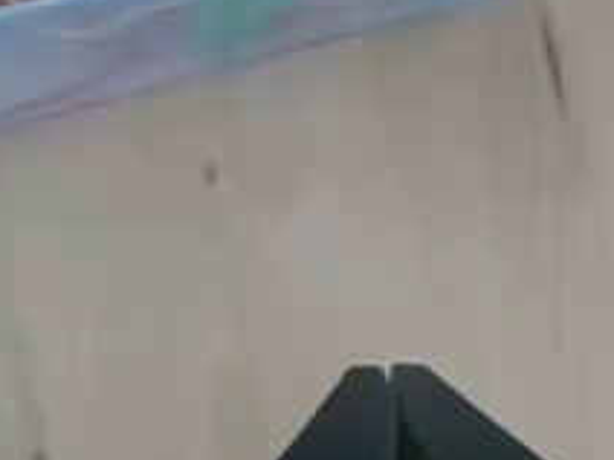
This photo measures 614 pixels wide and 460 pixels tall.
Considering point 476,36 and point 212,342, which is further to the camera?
point 476,36

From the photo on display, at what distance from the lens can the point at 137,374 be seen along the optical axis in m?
0.208

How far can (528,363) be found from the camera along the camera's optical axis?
21.2 cm

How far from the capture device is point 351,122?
0.225 m

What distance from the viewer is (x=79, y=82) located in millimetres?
225

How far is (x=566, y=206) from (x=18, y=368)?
0.430 ft

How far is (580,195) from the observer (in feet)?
0.731

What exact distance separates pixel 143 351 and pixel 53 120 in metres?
0.060

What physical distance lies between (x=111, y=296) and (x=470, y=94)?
98mm

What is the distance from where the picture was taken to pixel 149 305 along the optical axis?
0.697 feet

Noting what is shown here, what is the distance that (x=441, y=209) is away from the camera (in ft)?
0.724

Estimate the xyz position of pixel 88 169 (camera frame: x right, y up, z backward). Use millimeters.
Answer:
(-51, 14, -220)

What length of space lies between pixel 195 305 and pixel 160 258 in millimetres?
14

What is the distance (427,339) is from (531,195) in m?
0.043

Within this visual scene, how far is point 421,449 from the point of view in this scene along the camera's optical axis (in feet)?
0.272

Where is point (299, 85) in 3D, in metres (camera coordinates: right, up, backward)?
(-0.002, 0.035, -0.227)

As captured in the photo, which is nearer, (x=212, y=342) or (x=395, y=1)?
(x=212, y=342)

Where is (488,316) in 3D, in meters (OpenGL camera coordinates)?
(0.041, -0.020, -0.215)

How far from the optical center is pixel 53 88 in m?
0.225

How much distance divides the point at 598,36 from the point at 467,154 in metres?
0.046
